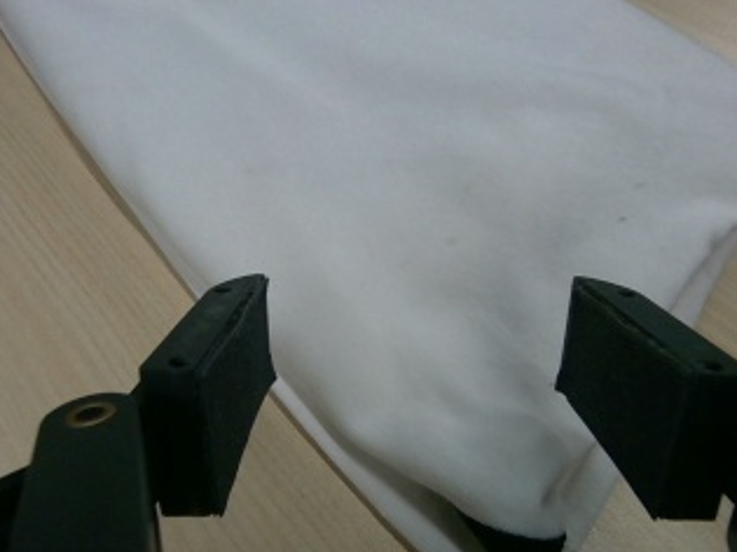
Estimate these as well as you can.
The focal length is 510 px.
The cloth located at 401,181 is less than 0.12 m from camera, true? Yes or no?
no
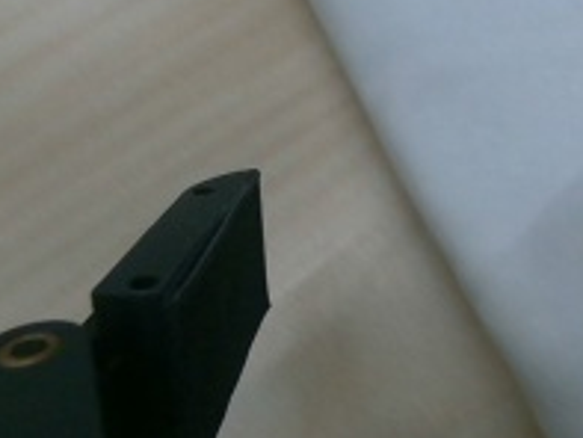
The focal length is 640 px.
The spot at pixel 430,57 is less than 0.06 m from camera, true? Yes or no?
no
